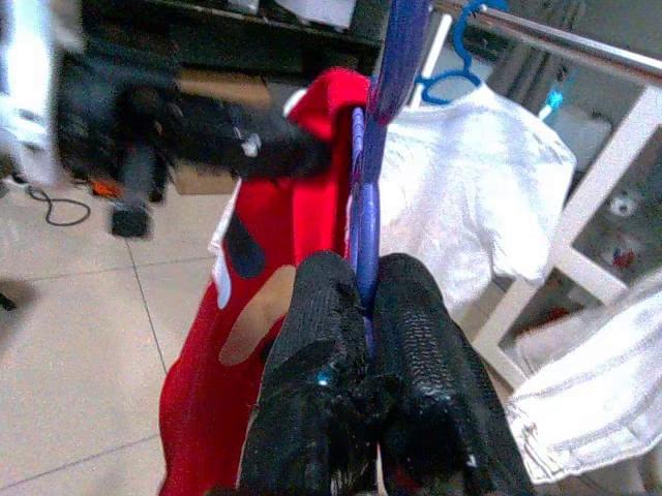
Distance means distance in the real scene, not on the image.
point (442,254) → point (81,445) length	31.0 inches
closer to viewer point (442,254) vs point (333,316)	point (333,316)
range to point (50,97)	5.5 inches
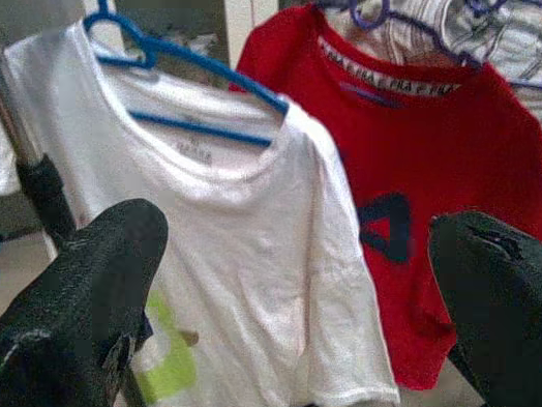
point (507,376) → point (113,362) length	2.7 inches
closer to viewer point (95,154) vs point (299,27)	point (95,154)
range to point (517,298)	2.8 inches
